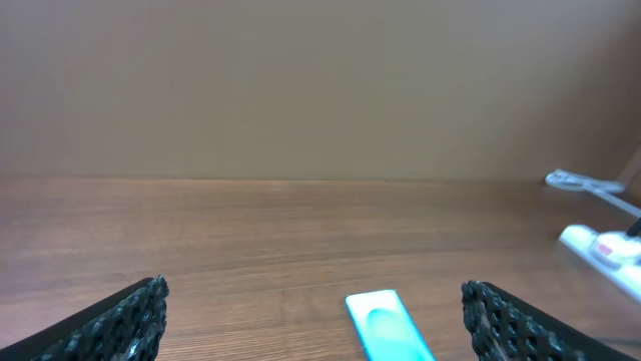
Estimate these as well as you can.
> The phone at (393,341), left of the hand or right of it?
[A] left
[B] right
[B]
> what depth is the phone at (393,341) at
[A] 35.2 centimetres
[B] 67.7 centimetres
[C] 18.3 centimetres
[D] 130.1 centimetres
[A]
> up/down in my cam frame to face the phone at (393,341)
[A] up
[B] down
[B]
